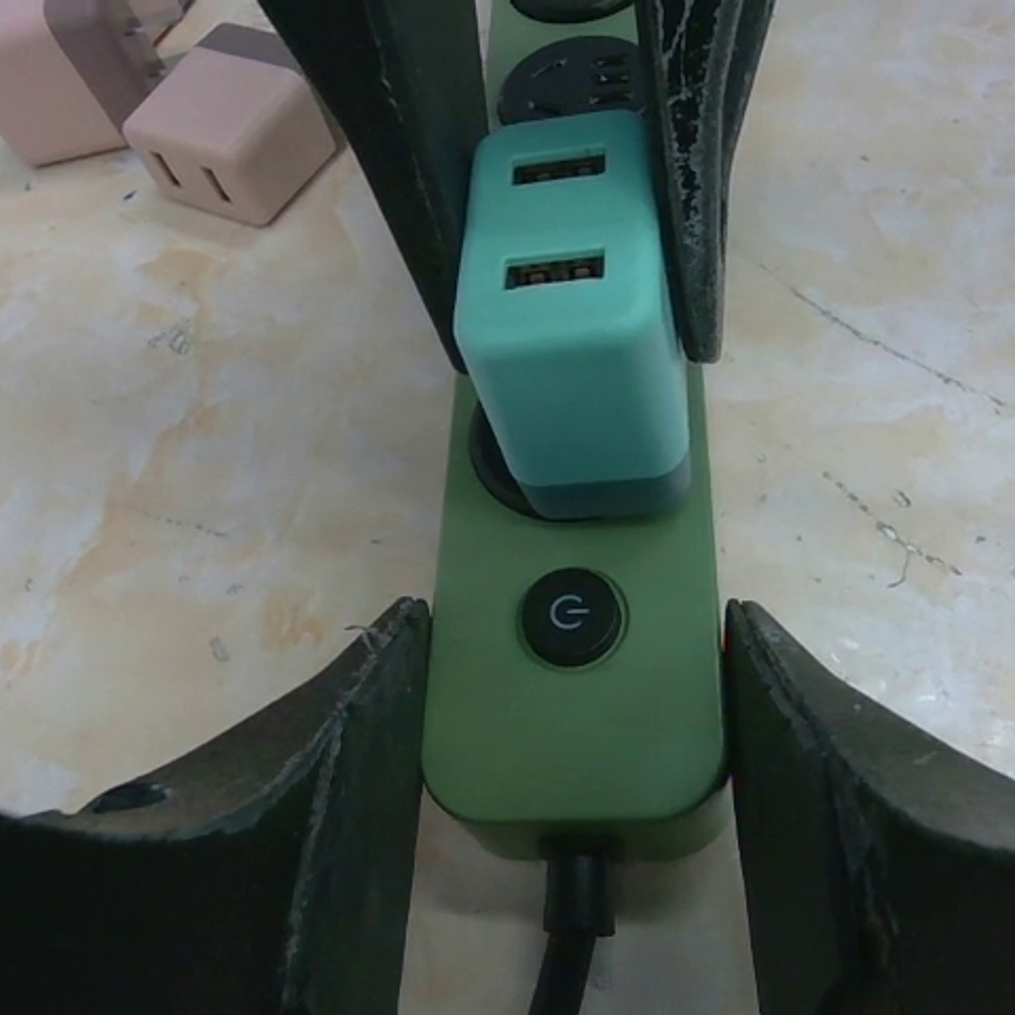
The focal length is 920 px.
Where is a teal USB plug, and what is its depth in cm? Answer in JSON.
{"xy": [561, 318], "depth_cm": 10.8}
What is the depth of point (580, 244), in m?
0.112
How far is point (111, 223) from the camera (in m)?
0.251
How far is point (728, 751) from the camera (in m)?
0.127
